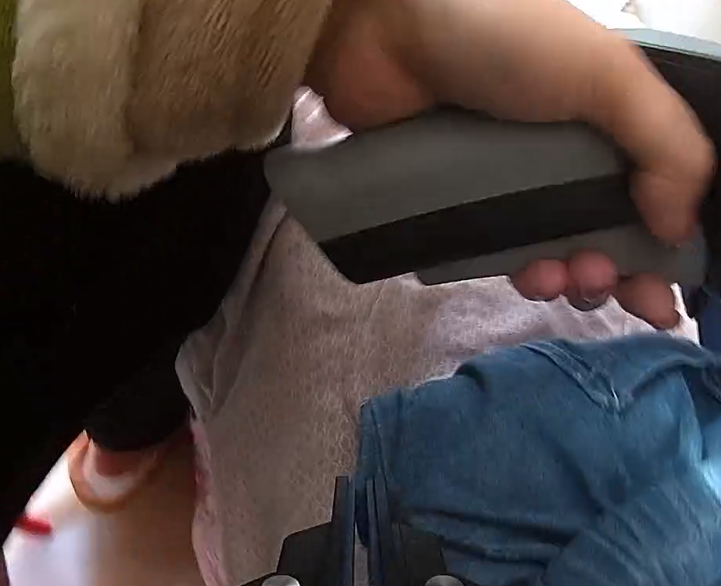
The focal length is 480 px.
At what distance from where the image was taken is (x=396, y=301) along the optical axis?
19.8 centimetres

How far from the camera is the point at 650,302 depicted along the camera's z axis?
10.8 cm

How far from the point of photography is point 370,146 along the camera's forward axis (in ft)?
0.33

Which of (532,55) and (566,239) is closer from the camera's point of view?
(532,55)

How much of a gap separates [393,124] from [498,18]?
0.03 meters

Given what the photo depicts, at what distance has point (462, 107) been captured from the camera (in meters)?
0.10

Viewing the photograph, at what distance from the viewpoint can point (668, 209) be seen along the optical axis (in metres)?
0.09

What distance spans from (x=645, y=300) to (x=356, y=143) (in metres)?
0.08

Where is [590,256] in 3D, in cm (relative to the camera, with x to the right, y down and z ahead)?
(5.4, -1.0, 10.6)

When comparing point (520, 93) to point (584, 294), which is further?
point (584, 294)

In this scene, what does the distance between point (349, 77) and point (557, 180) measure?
0.05 m

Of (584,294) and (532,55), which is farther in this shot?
(584,294)

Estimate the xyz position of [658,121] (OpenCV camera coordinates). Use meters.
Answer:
(0.063, -0.040, 0.084)

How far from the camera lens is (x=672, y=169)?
88 mm

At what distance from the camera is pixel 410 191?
3.90 inches

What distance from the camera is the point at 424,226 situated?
0.10 m

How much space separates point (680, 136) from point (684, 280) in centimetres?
4.1
